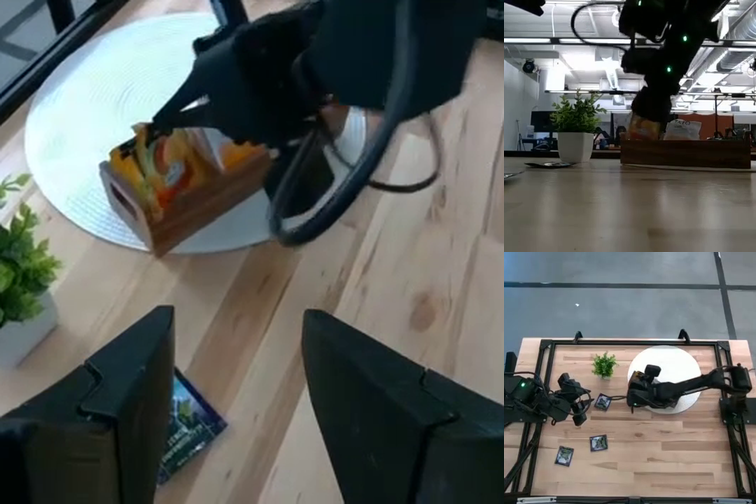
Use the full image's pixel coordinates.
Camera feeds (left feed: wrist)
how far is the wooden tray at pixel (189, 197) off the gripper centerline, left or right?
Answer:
Left: 2.4 cm
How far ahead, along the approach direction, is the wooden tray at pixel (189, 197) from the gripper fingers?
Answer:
29.1 cm
